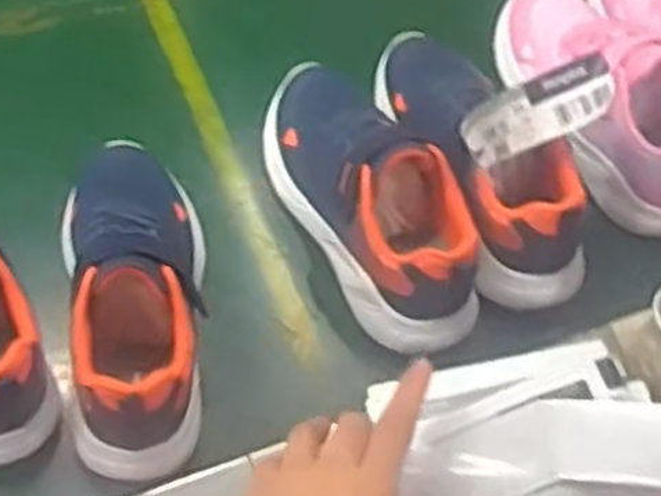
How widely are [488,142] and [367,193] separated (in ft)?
0.271

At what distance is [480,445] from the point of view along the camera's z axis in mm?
578

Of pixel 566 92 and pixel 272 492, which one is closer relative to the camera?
pixel 272 492

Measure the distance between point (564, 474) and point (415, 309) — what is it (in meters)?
0.131

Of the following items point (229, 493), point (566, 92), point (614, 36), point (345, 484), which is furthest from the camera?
point (614, 36)

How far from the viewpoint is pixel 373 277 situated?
638 millimetres

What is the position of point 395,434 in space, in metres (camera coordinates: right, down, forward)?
(0.032, 0.094, 0.533)

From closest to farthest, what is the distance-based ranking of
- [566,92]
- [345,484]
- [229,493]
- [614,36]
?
[345,484]
[229,493]
[566,92]
[614,36]

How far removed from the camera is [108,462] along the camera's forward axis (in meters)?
0.575

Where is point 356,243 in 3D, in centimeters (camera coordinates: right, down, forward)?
(1.6, -0.3, 63.4)

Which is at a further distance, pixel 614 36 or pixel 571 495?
pixel 614 36

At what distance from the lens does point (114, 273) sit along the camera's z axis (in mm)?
560

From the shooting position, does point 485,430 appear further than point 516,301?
No

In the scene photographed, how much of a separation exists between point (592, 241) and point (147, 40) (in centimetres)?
35.8

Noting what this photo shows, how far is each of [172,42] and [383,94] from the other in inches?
6.47

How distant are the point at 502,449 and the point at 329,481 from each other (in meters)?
0.106

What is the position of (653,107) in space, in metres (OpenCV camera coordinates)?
(0.220, -0.097, 0.722)

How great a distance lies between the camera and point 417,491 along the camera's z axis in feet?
1.901

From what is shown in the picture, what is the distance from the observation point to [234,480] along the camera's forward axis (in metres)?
0.576

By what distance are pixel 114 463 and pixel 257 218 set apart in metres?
0.206

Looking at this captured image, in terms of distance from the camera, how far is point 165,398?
541mm

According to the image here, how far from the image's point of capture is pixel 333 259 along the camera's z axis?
0.674 meters

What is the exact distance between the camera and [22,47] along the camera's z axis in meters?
0.800
